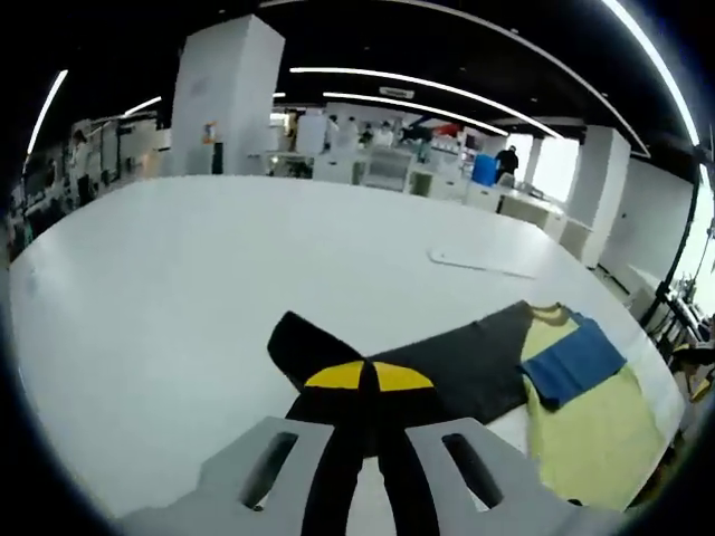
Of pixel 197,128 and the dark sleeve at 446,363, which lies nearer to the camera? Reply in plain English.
Between pixel 197,128 and the dark sleeve at 446,363, the one closer to the camera is the dark sleeve at 446,363.
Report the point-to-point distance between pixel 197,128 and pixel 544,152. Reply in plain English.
The vector from pixel 197,128 to pixel 544,152 has a length of 713cm.
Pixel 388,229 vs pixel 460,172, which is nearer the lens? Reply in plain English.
Of pixel 388,229 and pixel 460,172, the shallower in depth is pixel 388,229.
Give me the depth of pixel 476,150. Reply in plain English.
The distance from the camera to pixel 476,150 is 467cm.
